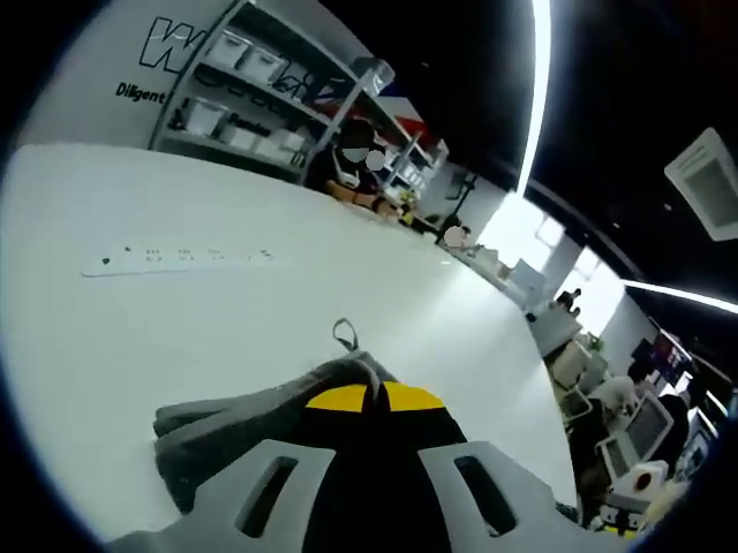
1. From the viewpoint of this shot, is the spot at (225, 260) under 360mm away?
yes
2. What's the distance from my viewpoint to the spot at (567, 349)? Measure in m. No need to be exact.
3.34m
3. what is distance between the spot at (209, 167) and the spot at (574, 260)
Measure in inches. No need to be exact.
253in
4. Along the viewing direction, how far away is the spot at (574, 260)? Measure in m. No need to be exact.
4.30m
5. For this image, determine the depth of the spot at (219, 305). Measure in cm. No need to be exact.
19cm
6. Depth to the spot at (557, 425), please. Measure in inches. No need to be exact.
12in
